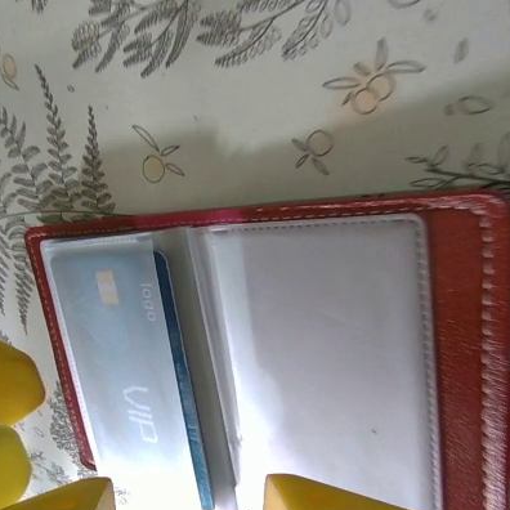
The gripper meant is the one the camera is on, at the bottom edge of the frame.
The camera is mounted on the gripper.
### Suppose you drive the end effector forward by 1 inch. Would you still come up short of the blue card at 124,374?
yes

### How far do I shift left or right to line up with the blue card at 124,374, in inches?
0.8 inches to the left, more or less.

